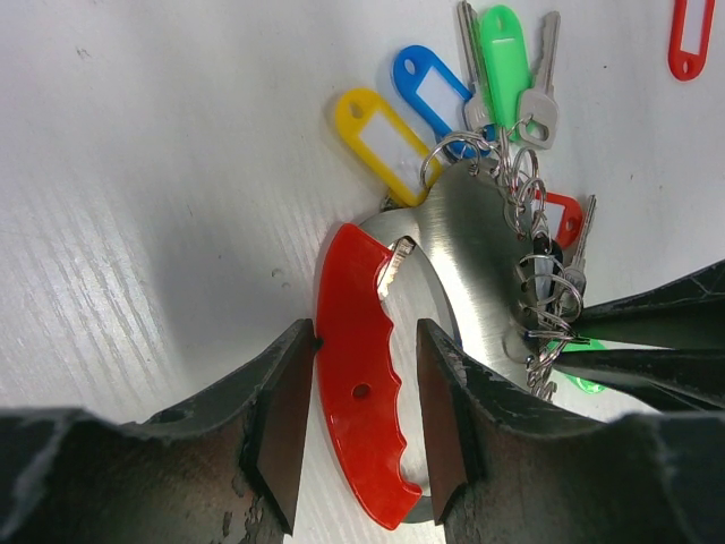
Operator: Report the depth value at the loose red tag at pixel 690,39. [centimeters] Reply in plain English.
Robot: Seen from the camera, the loose red tag at pixel 690,39 lies at a depth of 19.6 centimeters.
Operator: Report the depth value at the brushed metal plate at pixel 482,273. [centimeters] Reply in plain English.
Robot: Seen from the camera, the brushed metal plate at pixel 482,273 lies at a depth of 16.4 centimeters.
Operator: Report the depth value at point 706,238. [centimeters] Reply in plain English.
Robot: Seen from the camera, point 706,238 lies at a depth of 21.8 centimeters.
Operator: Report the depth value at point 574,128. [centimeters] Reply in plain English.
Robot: Seen from the camera, point 574,128 lies at a depth of 17.9 centimeters.
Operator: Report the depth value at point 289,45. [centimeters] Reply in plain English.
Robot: Seen from the camera, point 289,45 lies at a depth of 13.5 centimeters.
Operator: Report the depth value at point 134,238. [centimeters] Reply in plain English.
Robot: Seen from the camera, point 134,238 lies at a depth of 12.6 centimeters.
